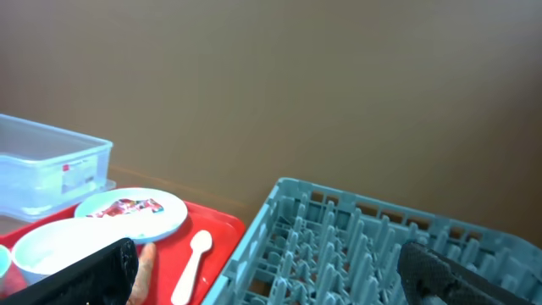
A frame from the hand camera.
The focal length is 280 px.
Gripper frame: the tray at (315, 257)'s up/down offset from the tool axis (mm)?
Answer:
down: 304 mm
How far do I need to slide sideways to line up with the tray at (315, 257) (mm)?
Answer:
right: 83 mm
how far do the fingers have to go forward to get to the tray at (315, 257)
Give it in mm.
Answer:
297 mm
With respect to the gripper, is the plate at (146, 225) located on the left or on the right?
Answer:
left
For alignment with the carrot, would you move the gripper left or right?
Answer:
left
